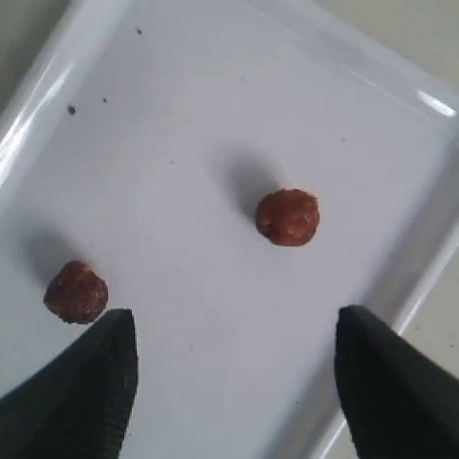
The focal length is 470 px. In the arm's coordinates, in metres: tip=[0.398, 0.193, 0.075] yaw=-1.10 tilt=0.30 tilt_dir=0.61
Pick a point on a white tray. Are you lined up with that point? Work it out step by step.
White tray: at (238, 99)
Spot straight below the gripper: (240, 273)
Offset right in the image ≈ -0.003 m
Offset up in the image ≈ 0.079 m
Image right, in the arm's axes = (cos(yaw), sin(yaw)) = (cos(-1.10), sin(-1.10)) = (0.454, -0.891)
Image up, in the arm's axes = (-sin(yaw), cos(yaw)) = (0.891, 0.454)
Move = offset right · image right + offset up · image up = -0.003 · (0.454, -0.891) + 0.079 · (0.891, 0.454) = (0.069, 0.039) m
Goal = tip + move = (0.398, 0.193) + (0.069, 0.039) = (0.467, 0.232) m
Distance to move = √(0.069² + 0.039²) = 0.079 m
Lined up (within 0.02 m)? 0.079 ≥ 0.02, so no
